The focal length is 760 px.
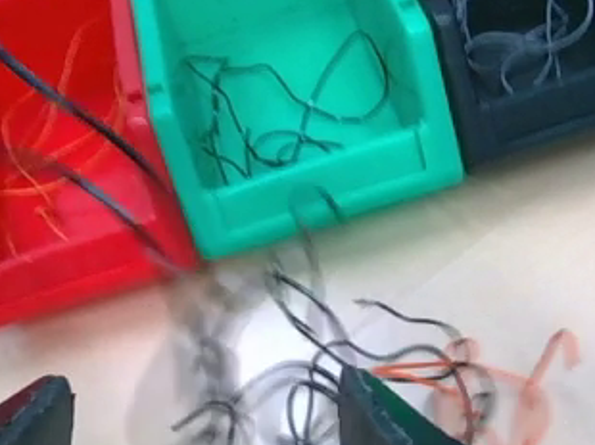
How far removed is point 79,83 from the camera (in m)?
0.444

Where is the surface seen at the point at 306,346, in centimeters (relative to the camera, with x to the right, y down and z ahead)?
(0.3, 5.5, 33.2)

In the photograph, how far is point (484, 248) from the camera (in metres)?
0.343

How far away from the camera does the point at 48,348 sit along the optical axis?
358mm

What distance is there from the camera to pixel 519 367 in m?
0.307

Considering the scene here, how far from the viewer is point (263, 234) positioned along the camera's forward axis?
334 millimetres

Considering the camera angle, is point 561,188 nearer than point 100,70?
Yes

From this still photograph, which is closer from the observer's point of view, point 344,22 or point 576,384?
point 576,384

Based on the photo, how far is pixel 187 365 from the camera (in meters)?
0.338

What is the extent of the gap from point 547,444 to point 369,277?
0.104m

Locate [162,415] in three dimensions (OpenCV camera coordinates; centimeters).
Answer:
(-6.0, 8.5, 32.5)

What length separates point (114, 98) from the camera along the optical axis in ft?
1.460

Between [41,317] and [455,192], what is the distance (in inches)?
8.32

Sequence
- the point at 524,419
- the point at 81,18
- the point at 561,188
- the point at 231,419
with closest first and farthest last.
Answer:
the point at 524,419 < the point at 231,419 < the point at 561,188 < the point at 81,18

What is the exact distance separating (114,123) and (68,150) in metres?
0.031

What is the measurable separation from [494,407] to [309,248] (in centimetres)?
11.3

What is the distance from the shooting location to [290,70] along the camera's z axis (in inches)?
16.99

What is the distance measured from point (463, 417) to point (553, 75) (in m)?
0.180

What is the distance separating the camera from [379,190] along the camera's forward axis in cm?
33.3

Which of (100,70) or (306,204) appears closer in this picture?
(306,204)

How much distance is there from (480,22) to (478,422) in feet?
0.730

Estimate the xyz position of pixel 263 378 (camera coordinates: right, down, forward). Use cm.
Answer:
(-1.5, 6.8, 32.6)

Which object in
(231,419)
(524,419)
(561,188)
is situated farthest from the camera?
(561,188)
